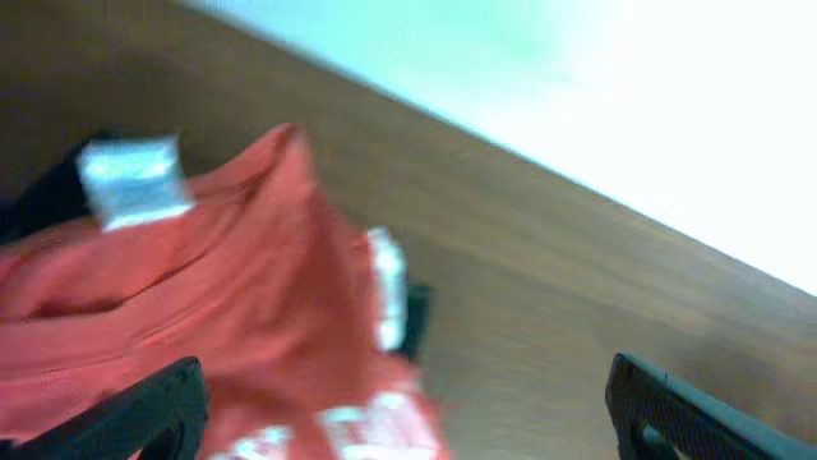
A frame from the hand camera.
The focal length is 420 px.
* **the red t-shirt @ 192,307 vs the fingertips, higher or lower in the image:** Higher.
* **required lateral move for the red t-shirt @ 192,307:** Left.
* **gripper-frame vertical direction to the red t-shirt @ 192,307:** Down.
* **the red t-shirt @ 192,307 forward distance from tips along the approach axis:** 9.5cm.
